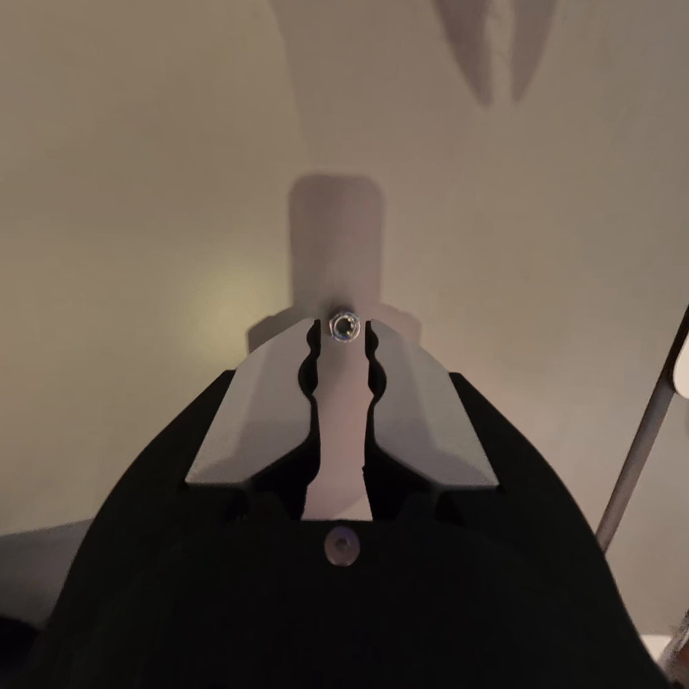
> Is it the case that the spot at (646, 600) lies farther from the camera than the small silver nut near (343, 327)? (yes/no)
Yes.
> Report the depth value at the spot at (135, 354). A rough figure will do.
15 cm, roughly.
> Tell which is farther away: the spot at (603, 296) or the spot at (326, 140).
The spot at (603, 296).
